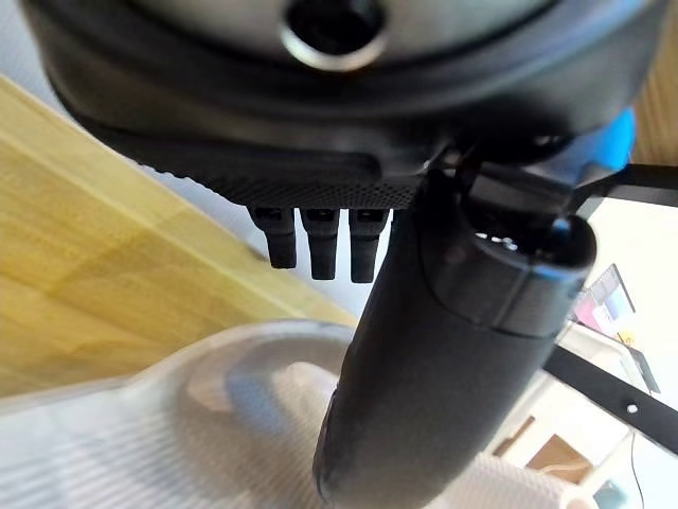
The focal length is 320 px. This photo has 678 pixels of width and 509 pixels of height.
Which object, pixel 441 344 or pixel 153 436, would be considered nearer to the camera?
pixel 441 344

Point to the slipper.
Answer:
(159, 446)

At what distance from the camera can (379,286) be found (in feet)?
0.204

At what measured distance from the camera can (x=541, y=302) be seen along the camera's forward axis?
49 millimetres

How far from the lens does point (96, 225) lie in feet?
0.480

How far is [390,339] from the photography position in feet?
0.195

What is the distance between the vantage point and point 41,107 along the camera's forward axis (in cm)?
12.8

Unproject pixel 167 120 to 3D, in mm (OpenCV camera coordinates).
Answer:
(-28, -22, 48)

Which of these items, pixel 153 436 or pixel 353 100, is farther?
pixel 153 436

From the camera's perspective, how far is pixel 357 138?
0.161 ft

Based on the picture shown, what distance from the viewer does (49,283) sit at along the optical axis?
139mm

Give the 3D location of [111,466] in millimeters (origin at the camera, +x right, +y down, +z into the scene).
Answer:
(-83, 68, 109)

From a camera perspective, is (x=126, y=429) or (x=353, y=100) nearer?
(x=353, y=100)

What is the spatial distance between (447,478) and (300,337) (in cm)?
9.6

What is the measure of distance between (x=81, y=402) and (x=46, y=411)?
0.010m

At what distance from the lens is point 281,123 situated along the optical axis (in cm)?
4.7

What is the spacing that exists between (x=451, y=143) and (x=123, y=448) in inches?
5.70

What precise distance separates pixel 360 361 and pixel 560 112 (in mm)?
54
